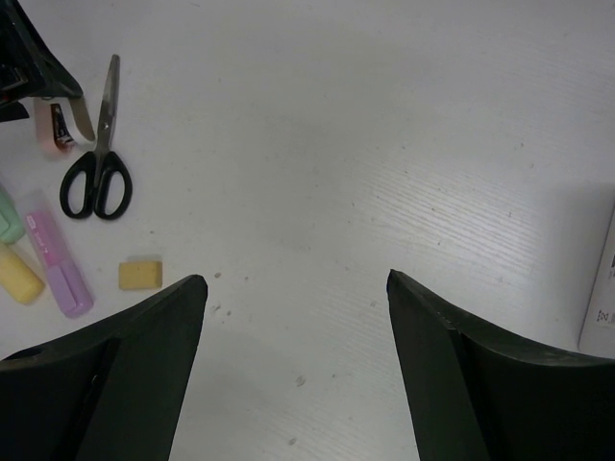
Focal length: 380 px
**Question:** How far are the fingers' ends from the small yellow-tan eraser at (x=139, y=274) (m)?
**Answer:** 0.209 meters

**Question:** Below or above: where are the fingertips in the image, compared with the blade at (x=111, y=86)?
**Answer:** below

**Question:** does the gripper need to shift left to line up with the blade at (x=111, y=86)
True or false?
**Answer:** true

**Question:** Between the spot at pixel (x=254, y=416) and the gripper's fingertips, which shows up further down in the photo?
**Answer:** the spot at pixel (x=254, y=416)

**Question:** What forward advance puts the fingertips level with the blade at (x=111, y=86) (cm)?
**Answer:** 24.4 centimeters

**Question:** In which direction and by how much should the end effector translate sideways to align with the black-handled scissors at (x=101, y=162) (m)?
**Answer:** left by 0.177 meters

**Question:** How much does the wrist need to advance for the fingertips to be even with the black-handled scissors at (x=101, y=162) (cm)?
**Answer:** 18.1 centimeters

